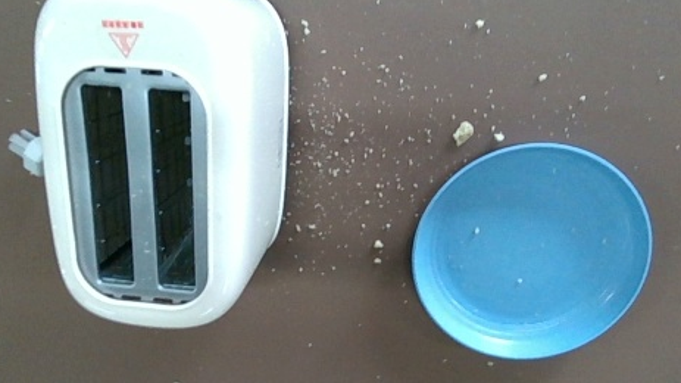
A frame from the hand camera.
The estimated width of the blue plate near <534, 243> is 7.7 inches.
